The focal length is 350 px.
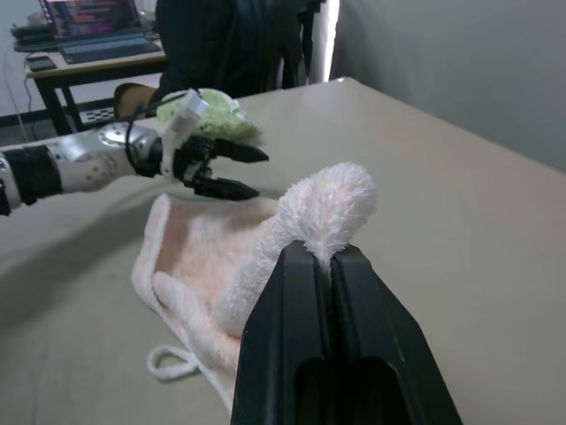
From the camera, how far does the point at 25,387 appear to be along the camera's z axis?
0.898 ft

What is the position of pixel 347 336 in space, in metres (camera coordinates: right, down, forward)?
(0.013, 0.022, 0.064)

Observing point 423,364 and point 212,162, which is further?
point 212,162

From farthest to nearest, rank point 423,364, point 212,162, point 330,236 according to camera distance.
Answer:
point 212,162 → point 330,236 → point 423,364

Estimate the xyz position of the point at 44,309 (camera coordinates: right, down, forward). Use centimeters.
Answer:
(-22.6, 9.2, 33.0)

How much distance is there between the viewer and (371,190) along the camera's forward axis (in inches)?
3.93

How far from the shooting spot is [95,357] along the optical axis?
0.964 ft

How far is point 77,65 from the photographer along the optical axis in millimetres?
1087

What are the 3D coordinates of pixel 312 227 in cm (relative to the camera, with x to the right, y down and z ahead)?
(0.9, 0.4, 9.4)

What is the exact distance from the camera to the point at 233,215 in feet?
1.37

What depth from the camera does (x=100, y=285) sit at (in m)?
0.35

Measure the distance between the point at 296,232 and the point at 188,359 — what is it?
241 millimetres

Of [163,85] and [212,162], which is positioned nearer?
[212,162]

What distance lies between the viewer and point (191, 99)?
0.37m

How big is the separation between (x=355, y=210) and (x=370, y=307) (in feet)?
0.11

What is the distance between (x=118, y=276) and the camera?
364 millimetres

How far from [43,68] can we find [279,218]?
127.3 cm

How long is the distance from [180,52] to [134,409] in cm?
85.4

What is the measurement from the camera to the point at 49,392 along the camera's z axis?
271 mm

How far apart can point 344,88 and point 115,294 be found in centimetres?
69.7

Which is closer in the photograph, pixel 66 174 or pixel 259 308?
pixel 259 308

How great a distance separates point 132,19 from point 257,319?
158.1 centimetres

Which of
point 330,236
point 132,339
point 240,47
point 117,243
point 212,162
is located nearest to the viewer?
point 330,236
